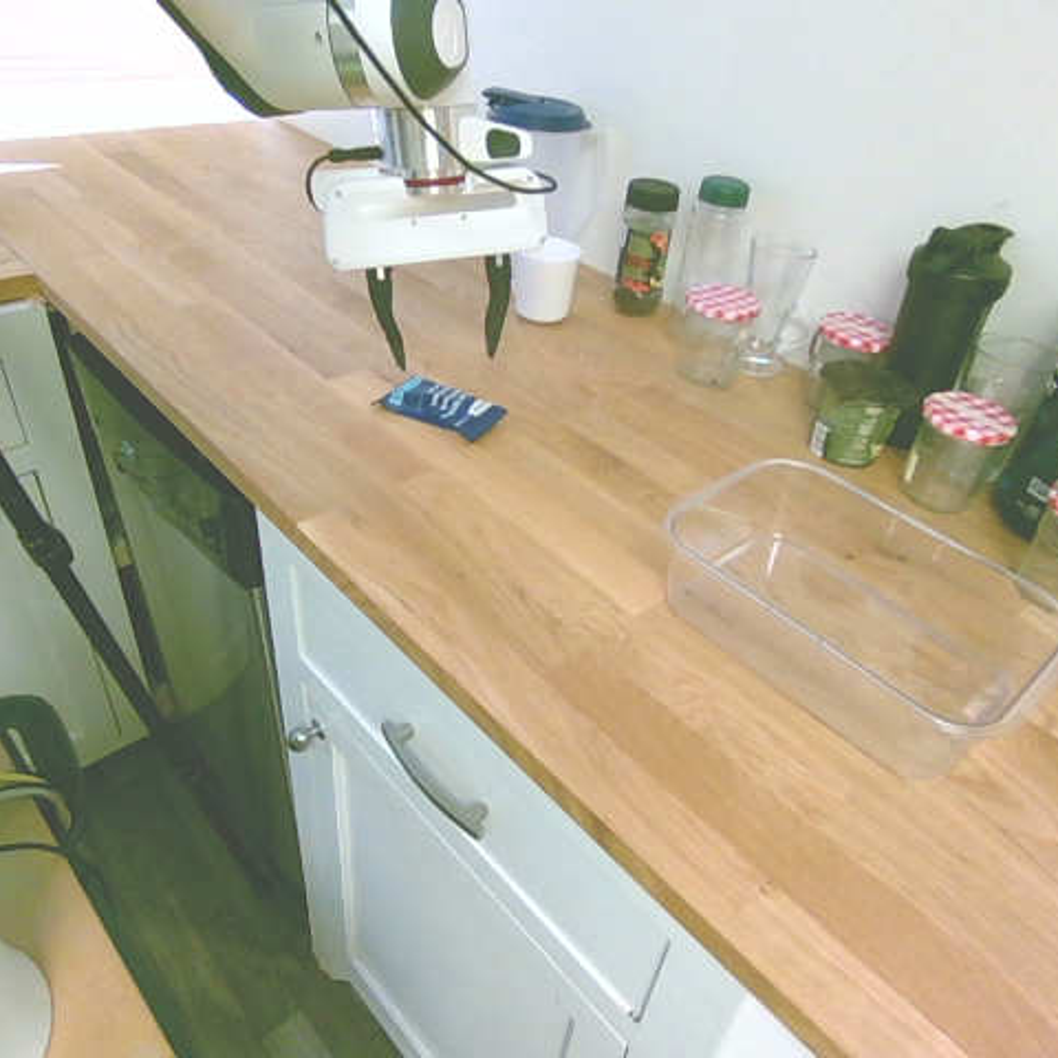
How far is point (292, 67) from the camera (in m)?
0.60
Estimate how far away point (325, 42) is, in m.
0.58
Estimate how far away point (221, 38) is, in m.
0.58
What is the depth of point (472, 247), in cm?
76.3
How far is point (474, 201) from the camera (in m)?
0.75
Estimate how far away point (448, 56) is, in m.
0.61
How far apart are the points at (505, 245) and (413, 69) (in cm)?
19.8
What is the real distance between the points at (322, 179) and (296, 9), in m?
0.15
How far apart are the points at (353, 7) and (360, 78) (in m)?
0.04
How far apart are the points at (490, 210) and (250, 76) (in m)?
0.22
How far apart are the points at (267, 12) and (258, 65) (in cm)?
3.4
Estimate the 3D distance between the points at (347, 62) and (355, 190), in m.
0.13
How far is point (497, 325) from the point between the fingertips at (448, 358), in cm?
5.7
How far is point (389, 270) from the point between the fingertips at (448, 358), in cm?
10.2
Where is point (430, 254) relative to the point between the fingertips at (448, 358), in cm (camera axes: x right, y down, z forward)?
-0.8, -7.8, -6.6
